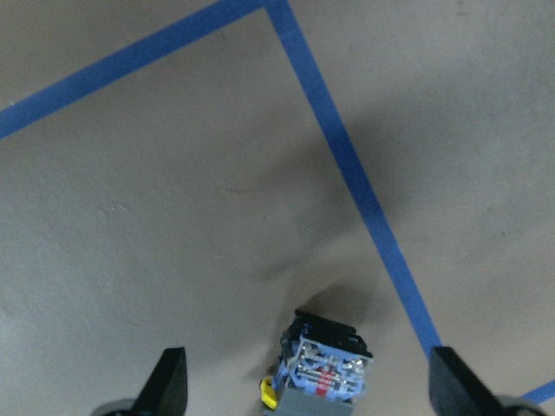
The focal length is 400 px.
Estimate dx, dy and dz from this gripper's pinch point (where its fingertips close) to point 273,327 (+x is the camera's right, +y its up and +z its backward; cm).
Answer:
(-1.6, 0.0, -3.6)

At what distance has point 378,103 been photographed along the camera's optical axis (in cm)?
17.9

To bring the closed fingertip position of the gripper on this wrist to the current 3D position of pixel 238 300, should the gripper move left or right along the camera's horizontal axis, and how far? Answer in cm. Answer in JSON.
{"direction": "left", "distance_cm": 3.2}

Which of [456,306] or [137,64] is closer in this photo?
[137,64]

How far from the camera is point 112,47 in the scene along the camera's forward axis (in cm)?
16.8

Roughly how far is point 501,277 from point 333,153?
4.17 inches

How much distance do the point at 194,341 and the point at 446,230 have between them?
13.3cm

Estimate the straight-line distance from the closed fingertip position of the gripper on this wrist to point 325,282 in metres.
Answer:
0.041

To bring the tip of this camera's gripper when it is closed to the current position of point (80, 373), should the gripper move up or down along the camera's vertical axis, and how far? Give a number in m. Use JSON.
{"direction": "down", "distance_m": 0.022}

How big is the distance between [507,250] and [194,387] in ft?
0.554

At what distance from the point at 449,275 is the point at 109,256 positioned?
16.2 cm

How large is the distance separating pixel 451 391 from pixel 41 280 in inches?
6.92

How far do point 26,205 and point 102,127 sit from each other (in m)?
0.049

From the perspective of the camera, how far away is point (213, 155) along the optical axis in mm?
179

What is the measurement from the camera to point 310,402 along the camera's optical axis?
0.176 m

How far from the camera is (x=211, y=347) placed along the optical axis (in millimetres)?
196

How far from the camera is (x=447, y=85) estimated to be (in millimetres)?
180

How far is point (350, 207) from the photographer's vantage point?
187 millimetres

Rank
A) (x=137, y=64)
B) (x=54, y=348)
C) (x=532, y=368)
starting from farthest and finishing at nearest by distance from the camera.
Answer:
(x=532, y=368) > (x=54, y=348) > (x=137, y=64)

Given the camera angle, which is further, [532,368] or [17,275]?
[532,368]

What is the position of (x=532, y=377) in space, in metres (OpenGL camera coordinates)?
(0.134, -0.090, -0.212)

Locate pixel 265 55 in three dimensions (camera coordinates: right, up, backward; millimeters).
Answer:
(-7, 66, -172)

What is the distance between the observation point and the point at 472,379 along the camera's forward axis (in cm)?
12.1

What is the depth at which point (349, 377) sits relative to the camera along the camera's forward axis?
176 millimetres

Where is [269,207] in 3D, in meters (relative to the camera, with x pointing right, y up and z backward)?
(-0.005, 0.000, -0.184)

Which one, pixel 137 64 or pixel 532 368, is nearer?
pixel 137 64

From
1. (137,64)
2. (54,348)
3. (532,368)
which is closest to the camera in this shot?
(137,64)
